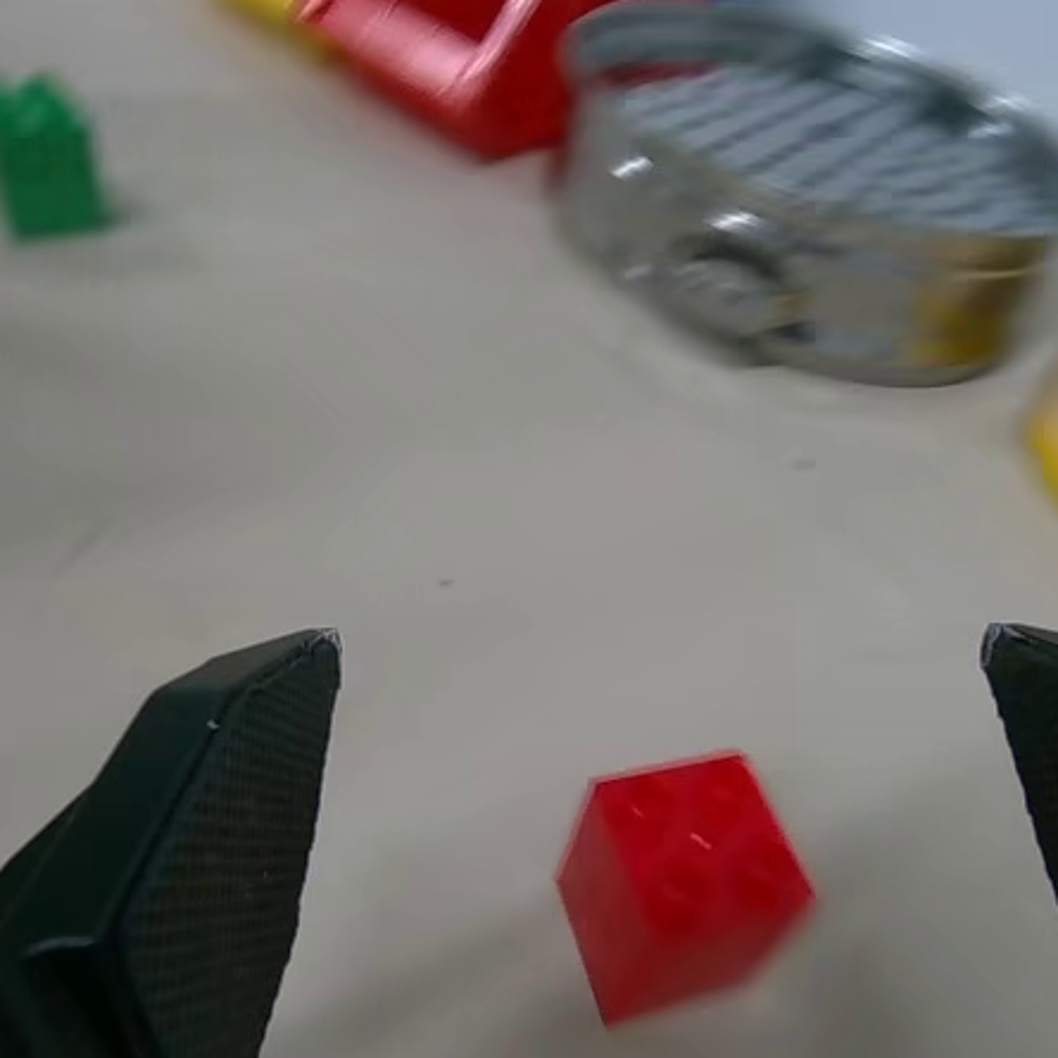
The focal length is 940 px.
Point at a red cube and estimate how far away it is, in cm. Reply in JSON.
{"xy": [681, 880], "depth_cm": 14.1}
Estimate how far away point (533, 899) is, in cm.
16.6
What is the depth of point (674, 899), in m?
0.138
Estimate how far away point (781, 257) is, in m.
0.331
